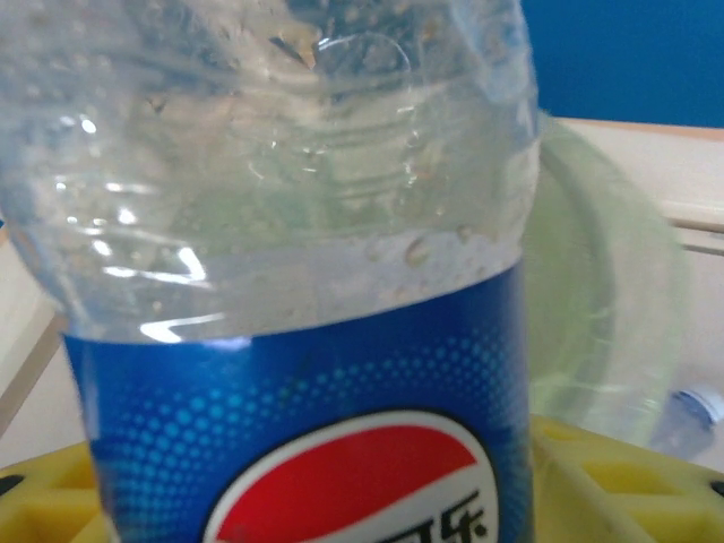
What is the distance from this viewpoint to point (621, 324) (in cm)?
18.1

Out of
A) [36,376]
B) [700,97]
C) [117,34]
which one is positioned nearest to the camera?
[117,34]

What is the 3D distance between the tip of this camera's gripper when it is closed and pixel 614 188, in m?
0.177

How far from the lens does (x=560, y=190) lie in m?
0.245

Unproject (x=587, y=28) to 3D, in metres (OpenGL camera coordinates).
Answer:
(0.180, 0.192, -0.347)

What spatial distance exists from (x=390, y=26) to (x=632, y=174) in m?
0.409

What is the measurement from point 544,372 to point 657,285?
0.058m

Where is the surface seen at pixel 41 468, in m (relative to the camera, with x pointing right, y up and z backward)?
(-0.048, -0.030, -0.066)

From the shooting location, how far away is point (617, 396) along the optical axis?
0.577 feet

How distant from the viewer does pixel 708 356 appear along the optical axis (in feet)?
1.371

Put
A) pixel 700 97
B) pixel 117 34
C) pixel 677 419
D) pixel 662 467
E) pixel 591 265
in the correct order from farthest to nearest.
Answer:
pixel 677 419 > pixel 700 97 > pixel 591 265 > pixel 117 34 > pixel 662 467

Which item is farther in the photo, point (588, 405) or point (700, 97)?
point (700, 97)

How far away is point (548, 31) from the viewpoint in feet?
1.183

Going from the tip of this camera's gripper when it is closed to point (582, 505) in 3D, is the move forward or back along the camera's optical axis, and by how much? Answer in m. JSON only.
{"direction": "back", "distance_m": 0.034}

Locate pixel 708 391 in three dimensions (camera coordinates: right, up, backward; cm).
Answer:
(30.7, -10.6, -38.7)

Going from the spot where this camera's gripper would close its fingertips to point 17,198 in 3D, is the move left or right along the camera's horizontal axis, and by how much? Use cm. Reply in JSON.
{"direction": "left", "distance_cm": 9.2}

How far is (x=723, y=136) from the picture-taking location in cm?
38.4

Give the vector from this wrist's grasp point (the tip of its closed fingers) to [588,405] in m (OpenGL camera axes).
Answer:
(0.090, -0.020, -0.082)

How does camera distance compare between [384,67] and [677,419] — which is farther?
[677,419]

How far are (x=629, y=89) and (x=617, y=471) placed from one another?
409 mm

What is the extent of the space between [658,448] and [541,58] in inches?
14.27

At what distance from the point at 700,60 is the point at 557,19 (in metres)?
0.112

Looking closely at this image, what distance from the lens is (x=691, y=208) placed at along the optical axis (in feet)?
1.538

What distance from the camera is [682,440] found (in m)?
0.393

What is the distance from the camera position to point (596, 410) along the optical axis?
0.176 m

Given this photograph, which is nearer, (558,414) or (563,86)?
(558,414)

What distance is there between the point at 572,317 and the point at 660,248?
0.046 metres
